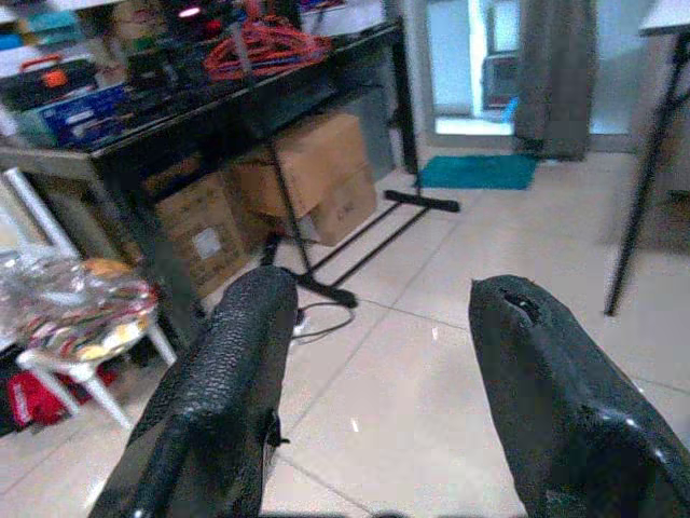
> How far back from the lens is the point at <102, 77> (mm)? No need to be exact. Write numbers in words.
one thousand three hundred forty-nine millimetres
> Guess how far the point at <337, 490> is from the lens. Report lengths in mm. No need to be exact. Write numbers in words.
nine hundred sixty-five millimetres
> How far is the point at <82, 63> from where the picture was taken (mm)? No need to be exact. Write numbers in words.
one thousand three hundred eight millimetres
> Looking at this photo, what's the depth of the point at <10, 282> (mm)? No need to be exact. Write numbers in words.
one thousand one hundred sixty millimetres
